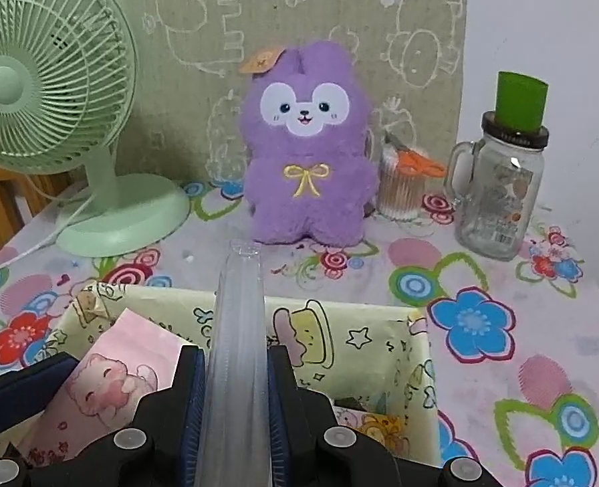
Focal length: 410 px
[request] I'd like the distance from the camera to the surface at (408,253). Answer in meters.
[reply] Around 0.415 m
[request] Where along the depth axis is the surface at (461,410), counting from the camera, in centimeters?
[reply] Around 26.3 cm
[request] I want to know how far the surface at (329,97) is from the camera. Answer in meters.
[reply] Around 0.401 m
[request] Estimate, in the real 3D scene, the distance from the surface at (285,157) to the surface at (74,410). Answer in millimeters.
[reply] Around 315 mm
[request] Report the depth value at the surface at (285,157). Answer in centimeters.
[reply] Around 39.5 cm
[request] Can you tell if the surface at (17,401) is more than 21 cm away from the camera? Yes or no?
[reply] No
